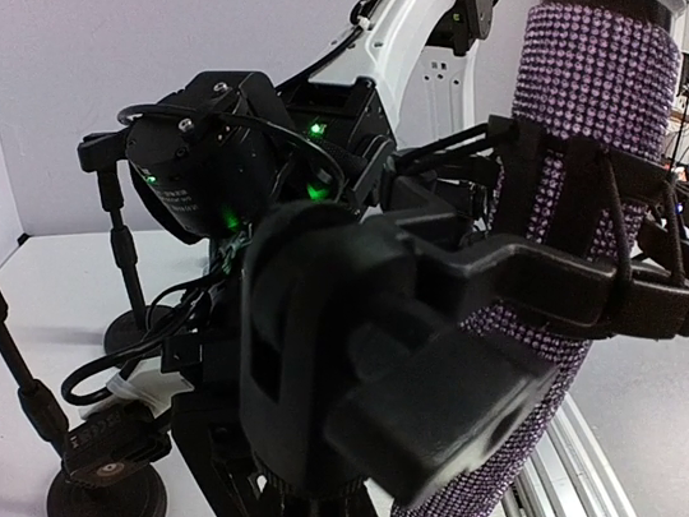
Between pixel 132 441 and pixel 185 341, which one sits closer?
pixel 185 341

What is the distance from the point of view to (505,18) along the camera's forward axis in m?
0.654

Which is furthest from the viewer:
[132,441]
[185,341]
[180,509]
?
[180,509]

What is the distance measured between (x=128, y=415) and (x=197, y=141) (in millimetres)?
130

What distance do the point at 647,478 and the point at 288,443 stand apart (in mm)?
437

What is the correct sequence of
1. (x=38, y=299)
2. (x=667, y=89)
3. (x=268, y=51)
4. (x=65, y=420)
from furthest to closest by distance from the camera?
(x=268, y=51)
(x=38, y=299)
(x=65, y=420)
(x=667, y=89)

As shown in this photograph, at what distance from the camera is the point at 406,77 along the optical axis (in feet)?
0.901

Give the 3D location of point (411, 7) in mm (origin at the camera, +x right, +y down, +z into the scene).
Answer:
(50, -178, 272)

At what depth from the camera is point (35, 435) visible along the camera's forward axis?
33.7cm

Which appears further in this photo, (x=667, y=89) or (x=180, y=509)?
(x=180, y=509)

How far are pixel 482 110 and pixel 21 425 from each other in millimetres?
838

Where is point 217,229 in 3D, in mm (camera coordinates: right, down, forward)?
(-56, -13, 186)

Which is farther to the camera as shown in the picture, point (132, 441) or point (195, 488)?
point (195, 488)

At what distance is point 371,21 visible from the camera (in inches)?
10.56

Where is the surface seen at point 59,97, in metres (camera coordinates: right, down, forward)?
(-0.500, -0.291, 0.620)

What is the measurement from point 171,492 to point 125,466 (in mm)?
161

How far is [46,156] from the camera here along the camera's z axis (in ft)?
2.184

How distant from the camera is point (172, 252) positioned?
2.179ft

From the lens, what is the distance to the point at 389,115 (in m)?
0.259

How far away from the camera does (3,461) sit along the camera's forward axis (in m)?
0.302

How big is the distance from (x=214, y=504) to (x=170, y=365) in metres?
0.056

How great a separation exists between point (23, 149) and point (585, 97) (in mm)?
886

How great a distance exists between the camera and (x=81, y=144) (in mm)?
340
